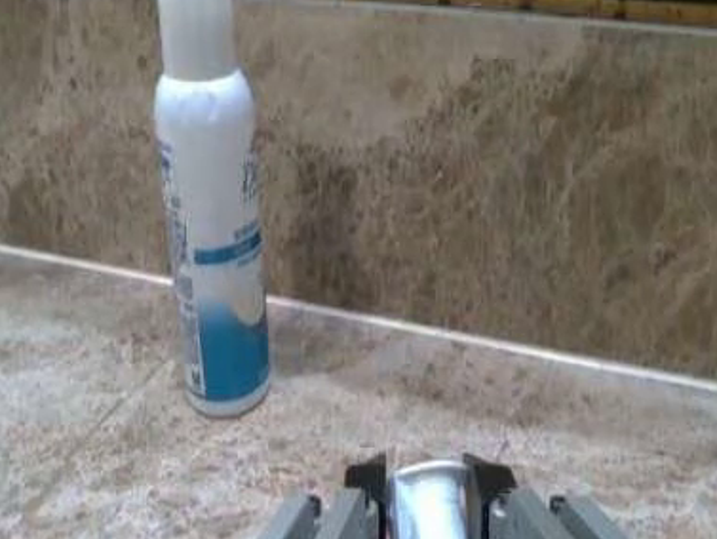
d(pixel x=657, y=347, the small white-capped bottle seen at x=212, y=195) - 21.1 centimetres
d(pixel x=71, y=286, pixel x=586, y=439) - 28.8 centimetres
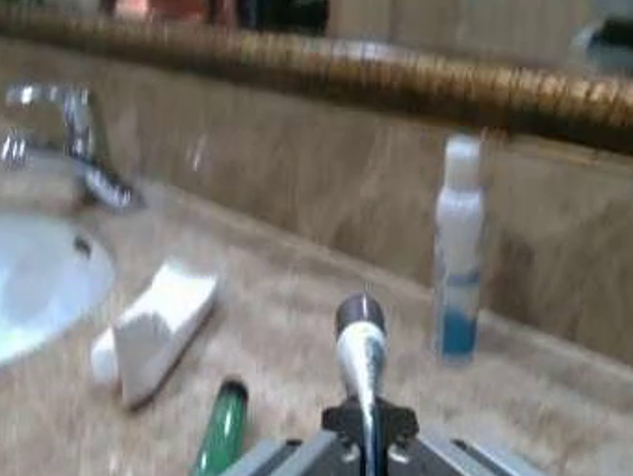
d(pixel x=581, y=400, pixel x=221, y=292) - 34.8 centimetres
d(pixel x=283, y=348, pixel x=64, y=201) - 47.2 centimetres
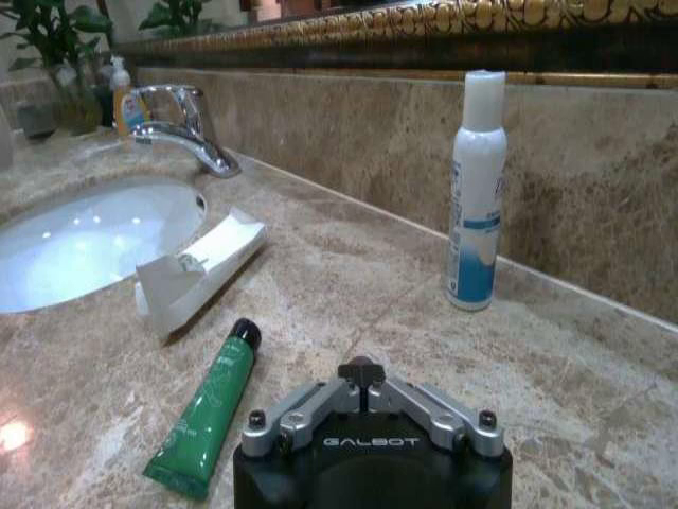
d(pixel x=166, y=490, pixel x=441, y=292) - 23.9 centimetres
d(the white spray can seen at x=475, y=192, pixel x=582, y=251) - 11.0 centimetres
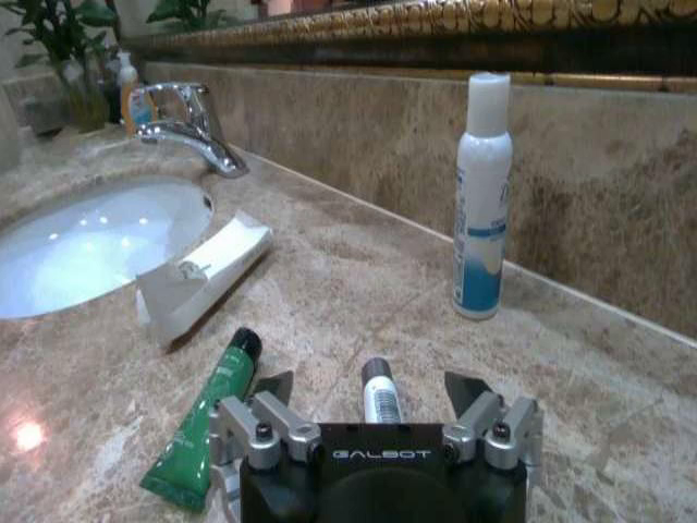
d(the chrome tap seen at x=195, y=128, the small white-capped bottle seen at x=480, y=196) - 54.2 centimetres
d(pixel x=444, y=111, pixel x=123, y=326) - 35.1 centimetres
